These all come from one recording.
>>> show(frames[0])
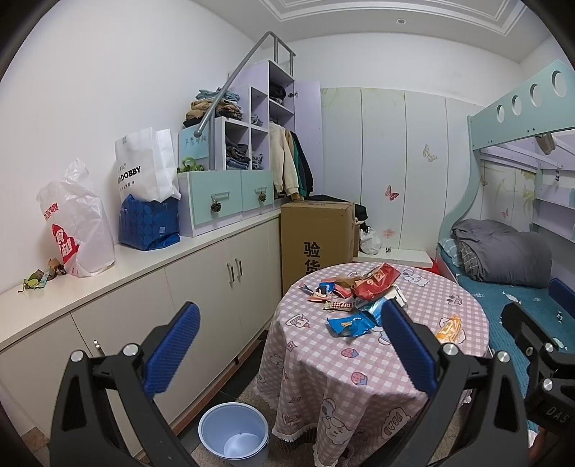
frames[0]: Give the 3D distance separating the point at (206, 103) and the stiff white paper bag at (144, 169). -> 55.9 centimeters
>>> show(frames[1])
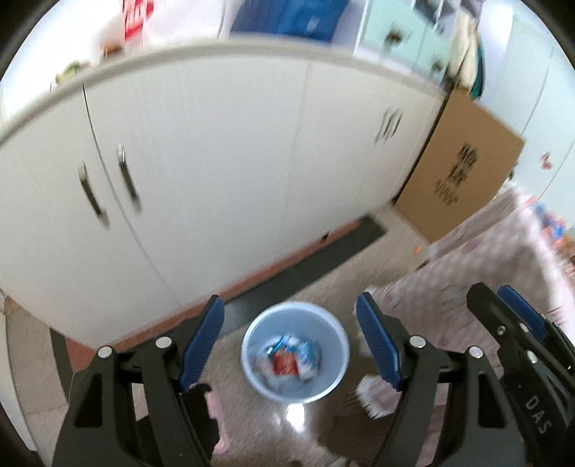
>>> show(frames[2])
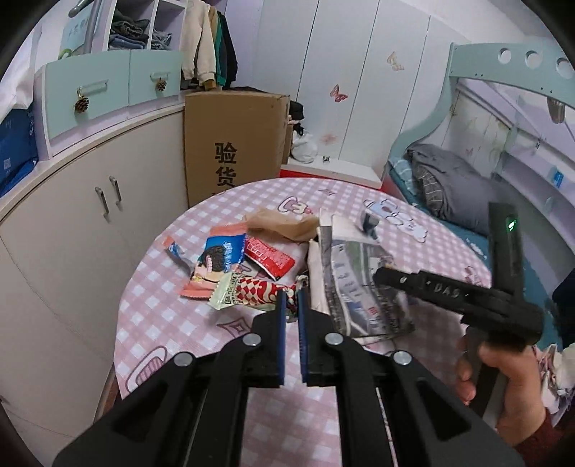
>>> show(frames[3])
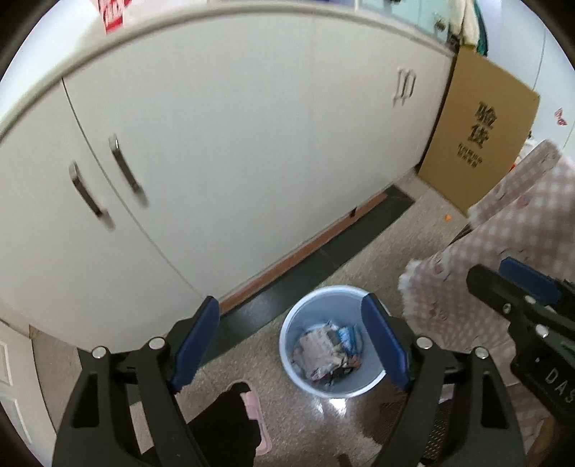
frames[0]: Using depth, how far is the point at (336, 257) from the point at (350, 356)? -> 101.6 centimeters
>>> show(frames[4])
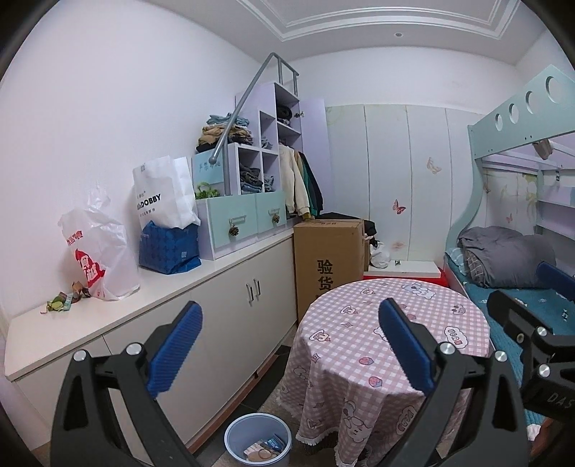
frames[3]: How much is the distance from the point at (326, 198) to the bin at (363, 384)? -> 51.6 centimeters
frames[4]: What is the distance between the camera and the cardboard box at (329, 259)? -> 141.5 centimeters
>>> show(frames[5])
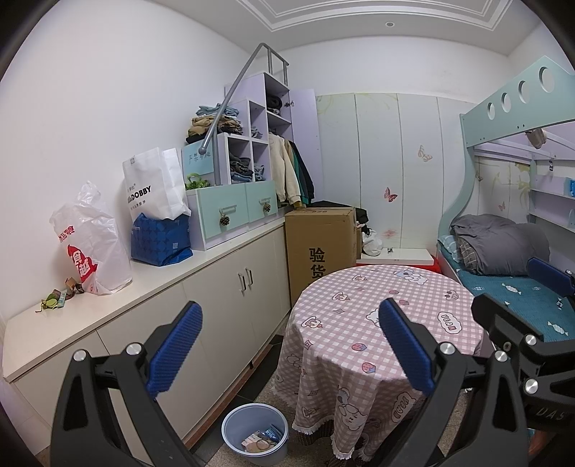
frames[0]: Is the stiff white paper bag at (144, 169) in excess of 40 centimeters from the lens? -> yes
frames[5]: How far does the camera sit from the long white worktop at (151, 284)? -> 64.6 centimeters
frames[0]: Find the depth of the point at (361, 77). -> 152.6 centimeters
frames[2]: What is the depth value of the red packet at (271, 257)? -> 23.7 centimeters
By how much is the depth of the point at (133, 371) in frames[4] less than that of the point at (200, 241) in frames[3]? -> 38.3 centimeters
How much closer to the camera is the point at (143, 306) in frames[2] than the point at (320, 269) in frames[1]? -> 73.7 centimeters
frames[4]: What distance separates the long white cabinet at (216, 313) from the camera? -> 86.2 centimeters
